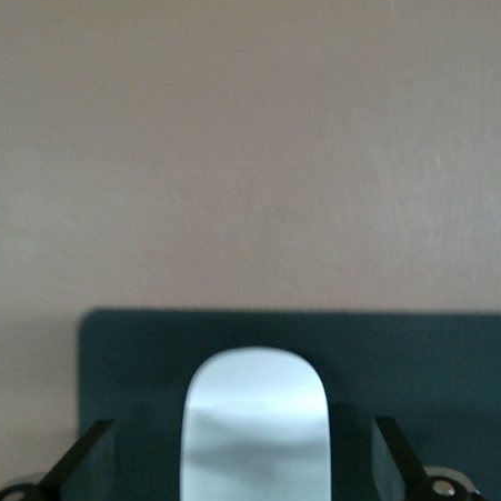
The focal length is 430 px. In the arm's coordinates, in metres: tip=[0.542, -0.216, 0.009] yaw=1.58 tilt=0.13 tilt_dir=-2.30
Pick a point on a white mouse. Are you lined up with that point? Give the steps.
White mouse: pixel (256, 438)
Spot straight below the gripper: (247, 425)
Error right in the picture: about 0.003 m
Error up in the picture: about -0.005 m
Picture right, in the arm's axes = (cos(yaw), sin(yaw)) = (cos(1.58), sin(1.58)) = (-0.009, 1.000)
Picture up, in the arm's axes = (-sin(yaw), cos(yaw)) = (-1.000, -0.009)
Move = error right * picture right + error up * picture up = 0.003 * (-0.009, 1.000) + (-0.005) * (-1.000, -0.009) = (0.005, 0.003) m
New position = tip + move = (0.542, -0.216) + (0.005, 0.003) = (0.547, -0.213) m
Length of the move = sqrt(0.005^2 + 0.003^2) = 0.006 m
Lined up (within 0.02 m)? 0.006 < 0.02, so yes
